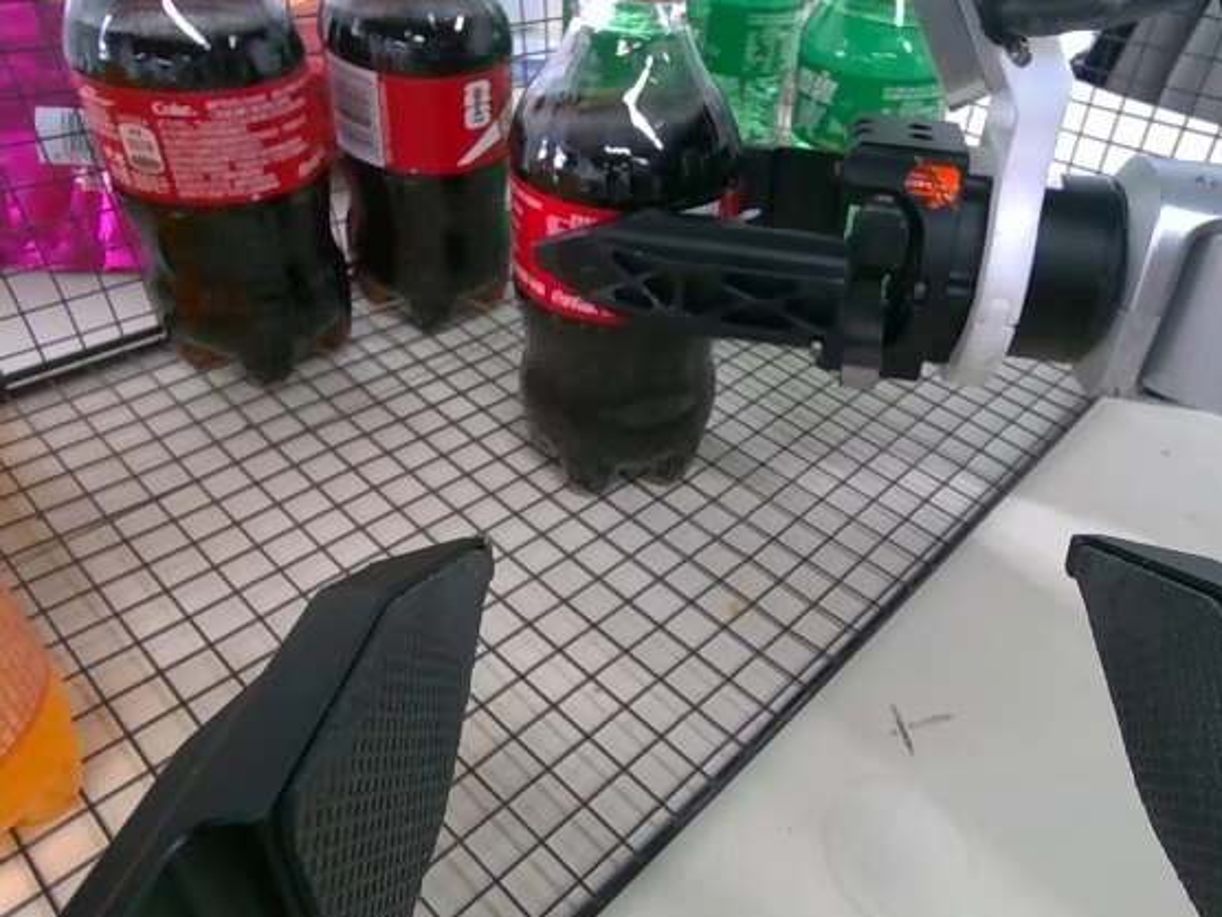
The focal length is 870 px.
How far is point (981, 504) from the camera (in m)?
0.298
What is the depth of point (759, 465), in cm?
30.2
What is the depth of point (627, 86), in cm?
20.6
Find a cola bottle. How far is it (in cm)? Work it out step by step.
Position in the image: (207, 124)
Endpoints: (114, 188), (321, 119)
Span in pixels = sqrt((321 - 114)^2 + (188 - 119)^2) = 218 px
Physical span: about 6.0 cm
Depth = focal length * physical span / span in pixels = 870 * 6.0 / 218 = 23.9 cm
